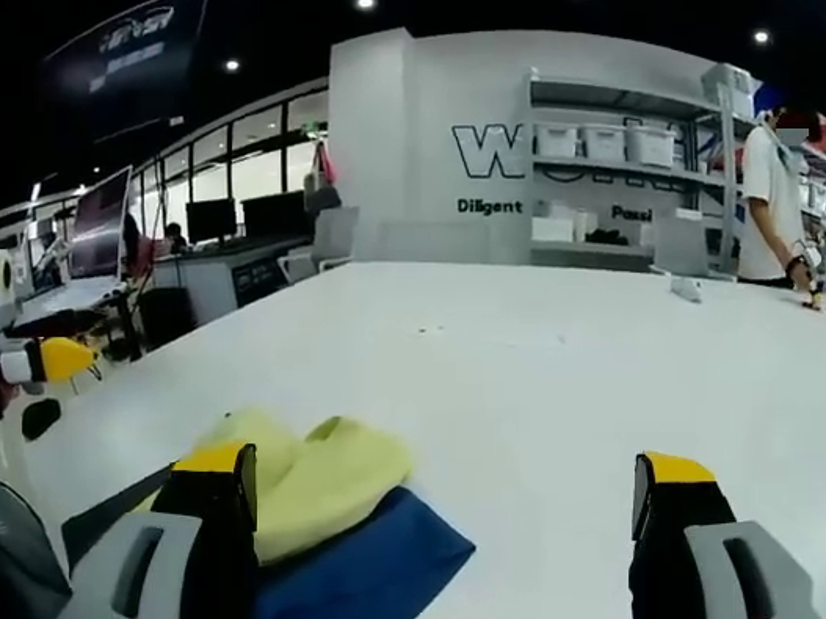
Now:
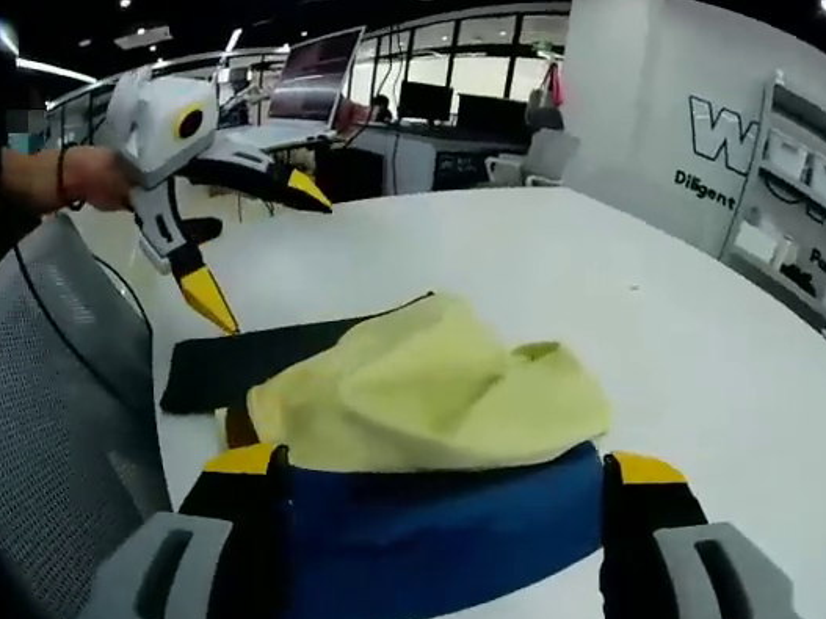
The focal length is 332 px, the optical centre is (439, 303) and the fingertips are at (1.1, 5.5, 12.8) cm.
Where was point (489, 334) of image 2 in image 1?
[282, 431]
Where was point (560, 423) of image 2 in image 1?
[359, 482]
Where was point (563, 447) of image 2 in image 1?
[373, 501]
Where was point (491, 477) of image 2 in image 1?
[323, 549]
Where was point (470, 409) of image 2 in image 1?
[269, 500]
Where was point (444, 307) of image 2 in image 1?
[236, 424]
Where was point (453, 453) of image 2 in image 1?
[267, 544]
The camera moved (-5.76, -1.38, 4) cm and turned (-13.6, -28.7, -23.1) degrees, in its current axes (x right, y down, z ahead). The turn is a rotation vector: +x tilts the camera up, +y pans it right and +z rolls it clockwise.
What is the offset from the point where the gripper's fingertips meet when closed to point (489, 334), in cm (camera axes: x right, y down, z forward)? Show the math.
Match in image 1: (282, 431)
Lens distortion: too large to triangulate
Depth by eye ≈ 25.6 cm
Right of the camera = (x − centre x) × depth ÷ focal length = (489 − 439) × 25.6 ÷ 332 = 3.9 cm
Down from the camera = (y − centre y) × depth ÷ focal length = (334 − 303) × 25.6 ÷ 332 = 2.4 cm
Offset = (right, down, depth) − fingertips = (3.9, 2.4, 25.6) − (1.1, 5.5, 12.8) = (2.8, -3.1, 12.8) cm
Would closing now pinch that exact spot? no
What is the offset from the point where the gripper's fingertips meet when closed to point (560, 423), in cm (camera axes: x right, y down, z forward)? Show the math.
Match in image 1: (359, 482)
Lens distortion: too large to triangulate
Depth by eye ≈ 18.6 cm
Right of the camera ≈ 7.5 cm
Down from the camera ≈ 7.5 cm
Offset = (right, down, depth) − fingertips = (7.5, 7.5, 18.6) − (1.1, 5.5, 12.8) = (6.4, 2.0, 5.8) cm
Would closing now pinch that exact spot? no
